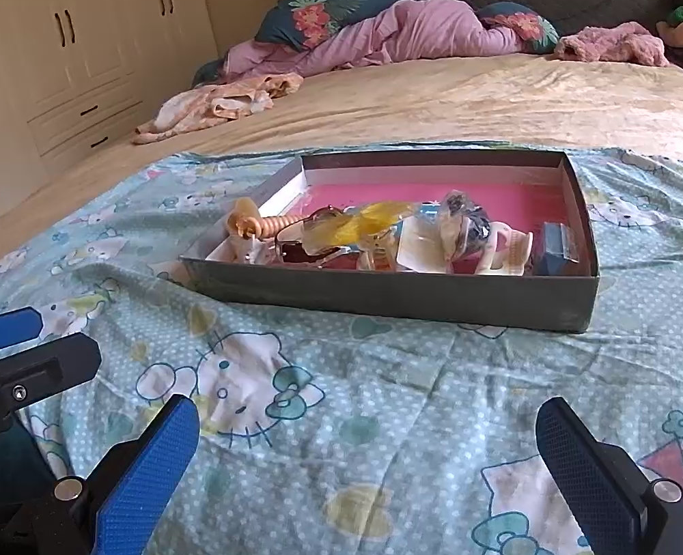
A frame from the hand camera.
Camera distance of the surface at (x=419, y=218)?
29.9 cm.
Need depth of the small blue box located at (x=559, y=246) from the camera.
24.2 cm.
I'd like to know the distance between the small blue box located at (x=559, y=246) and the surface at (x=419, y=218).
10.3 cm.
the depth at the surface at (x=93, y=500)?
6.5 cm.
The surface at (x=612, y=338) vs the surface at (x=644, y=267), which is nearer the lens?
The surface at (x=612, y=338).
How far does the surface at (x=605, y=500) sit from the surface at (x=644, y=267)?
26.0 cm.
